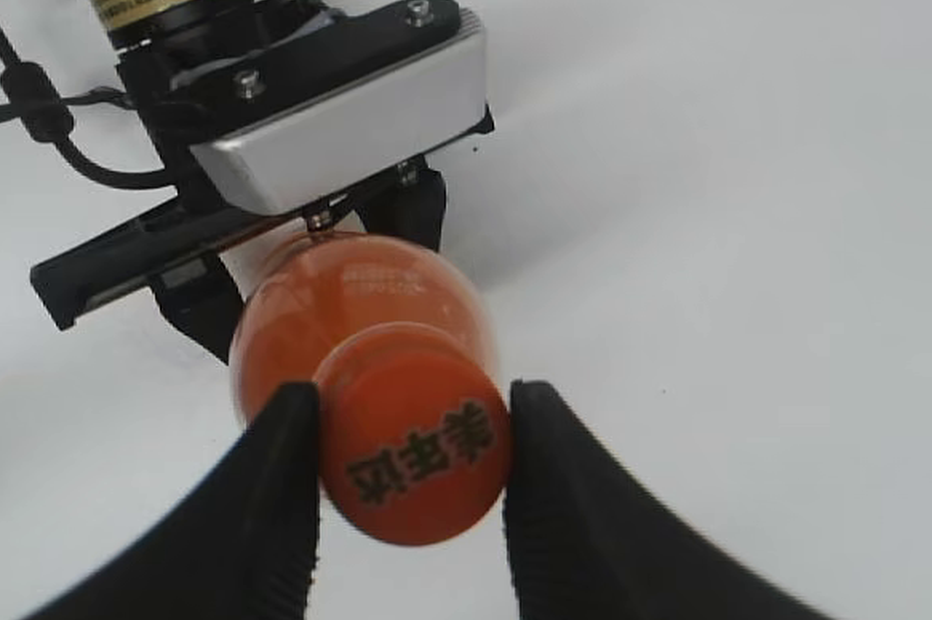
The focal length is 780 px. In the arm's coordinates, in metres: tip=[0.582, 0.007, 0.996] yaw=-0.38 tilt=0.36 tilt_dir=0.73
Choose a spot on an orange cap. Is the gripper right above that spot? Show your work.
Orange cap: at (414, 419)
Spot straight below the gripper: (418, 448)
Offset right in the image ≈ -0.002 m
Offset up in the image ≈ 0.008 m
Image right, in the arm's axes = (cos(yaw), sin(yaw)) = (cos(-0.38), sin(-0.38)) = (0.929, -0.371)
Image up, in the arm's axes = (-sin(yaw), cos(yaw)) = (0.371, 0.929)
Move = offset right × image right + offset up × image up = -0.002 × (0.929, -0.371) + 0.008 × (0.371, 0.929) = (0.001, 0.008) m
Goal = tip + move = (0.582, 0.007) + (0.001, 0.008) = (0.583, 0.015) m
Distance to move = √(0.001² + 0.008²) = 0.008 m
Lined up (within 0.02 m)? 0.008 < 0.02, so yes
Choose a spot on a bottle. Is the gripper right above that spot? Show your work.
Bottle: at (379, 365)
Spot straight below the gripper: (418, 448)
Offset right in the image ≈ -0.007 m
Offset up in the image ≈ 0.014 m
Image right, in the arm's axes = (cos(yaw), sin(yaw)) = (cos(-0.38), sin(-0.38)) = (0.929, -0.371)
Image up, in the arm's axes = (-sin(yaw), cos(yaw)) = (0.371, 0.929)
Move = offset right × image right + offset up × image up = -0.007 × (0.929, -0.371) + 0.014 × (0.371, 0.929) = (-0.001, 0.016) m
Goal = tip + move = (0.582, 0.007) + (-0.001, 0.016) = (0.581, 0.023) m
Distance to move = √((-0.001)² + 0.016²) = 0.016 m
Lined up (within 0.02 m)? 0.016 < 0.02, so yes
